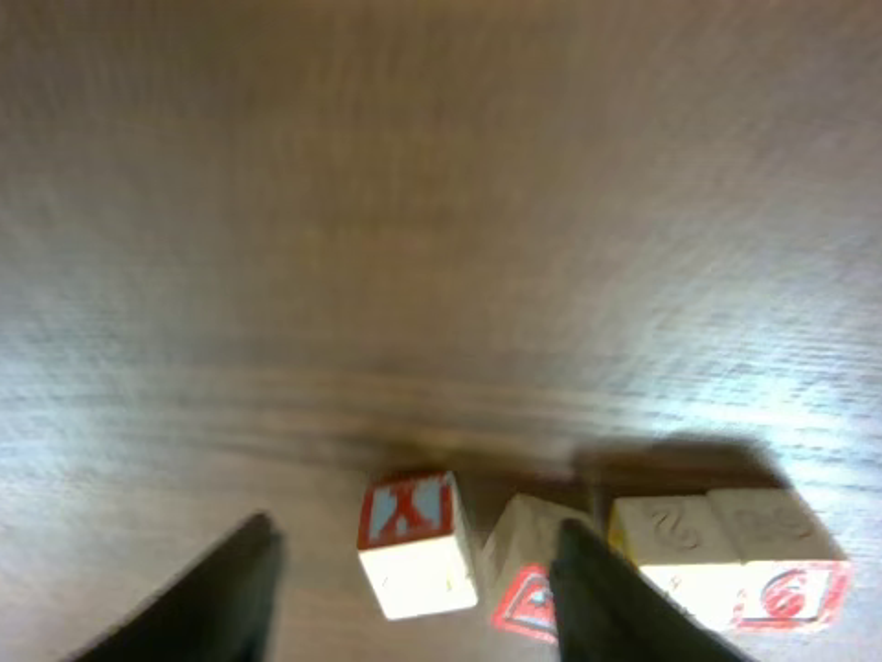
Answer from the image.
Prompt: In which direction and by how much should the end effector translate sideways to align with the pale block @ [667, 534]? Answer in a sentence.
Response: The side-to-side move that centers the gripper on the pale block @ [667, 534] is 0.078 metres to the right.

Prompt: how far do the fingers have to go forward to get to the pale block @ [667, 534]
Answer in a sentence.
Response: Looking down the gripper's axis, the fingertips are behind the pale block @ [667, 534] by 0.067 metres.

